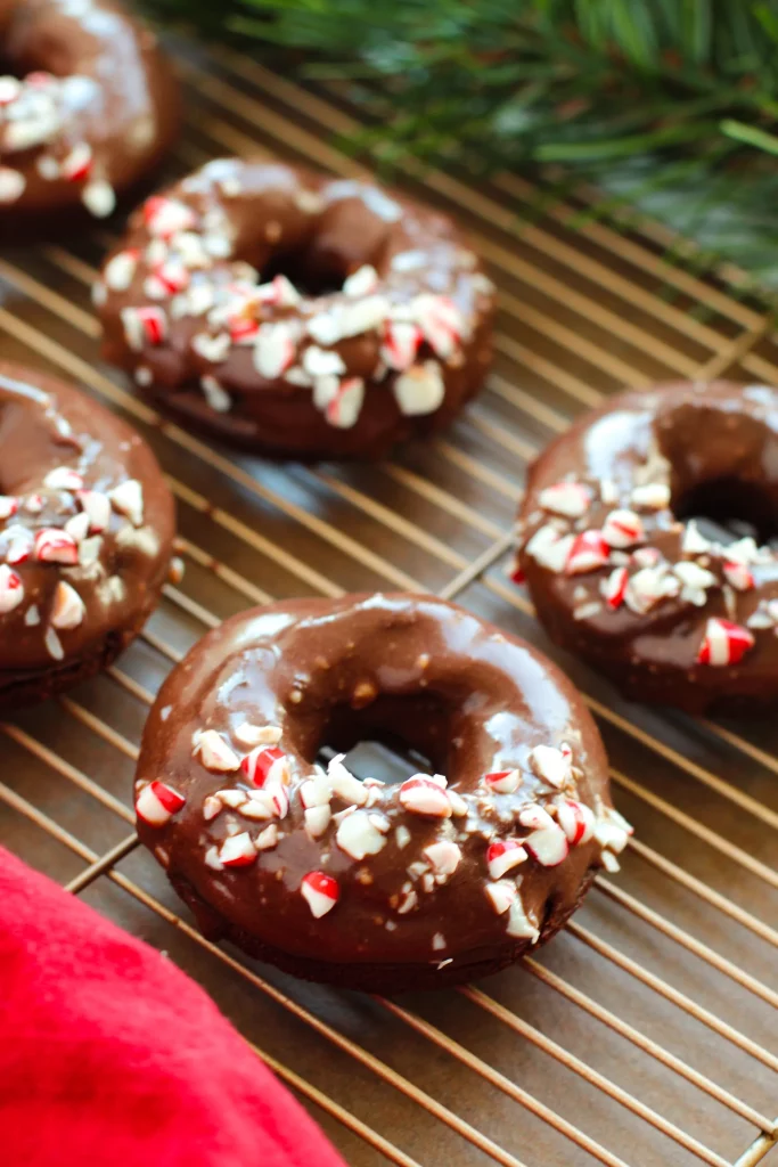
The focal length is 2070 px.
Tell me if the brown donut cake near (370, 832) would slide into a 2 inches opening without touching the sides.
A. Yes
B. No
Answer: B
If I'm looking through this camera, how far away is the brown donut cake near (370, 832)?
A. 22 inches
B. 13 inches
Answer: B
